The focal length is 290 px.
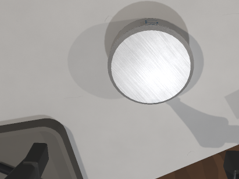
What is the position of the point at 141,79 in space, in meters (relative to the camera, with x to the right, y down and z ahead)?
(0.022, -0.009, 0.282)

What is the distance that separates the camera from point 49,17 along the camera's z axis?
295 mm

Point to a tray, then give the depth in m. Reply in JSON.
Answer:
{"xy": [9, 151], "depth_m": 0.376}

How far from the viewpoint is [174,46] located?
264 millimetres

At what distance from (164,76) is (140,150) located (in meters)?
0.13

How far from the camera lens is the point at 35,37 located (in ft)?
1.00

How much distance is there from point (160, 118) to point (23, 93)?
6.40 inches

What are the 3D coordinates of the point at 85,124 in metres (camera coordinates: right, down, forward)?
(-0.041, 0.042, 0.353)

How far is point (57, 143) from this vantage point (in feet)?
1.20

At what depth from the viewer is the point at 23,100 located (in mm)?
343

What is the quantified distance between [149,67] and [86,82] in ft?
0.28

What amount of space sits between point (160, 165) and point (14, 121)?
0.625ft

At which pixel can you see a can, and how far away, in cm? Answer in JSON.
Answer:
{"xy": [150, 62], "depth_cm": 27.3}

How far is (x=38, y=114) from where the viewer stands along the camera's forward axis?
0.35 metres

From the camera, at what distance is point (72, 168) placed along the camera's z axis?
0.36 metres

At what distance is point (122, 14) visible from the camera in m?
0.29
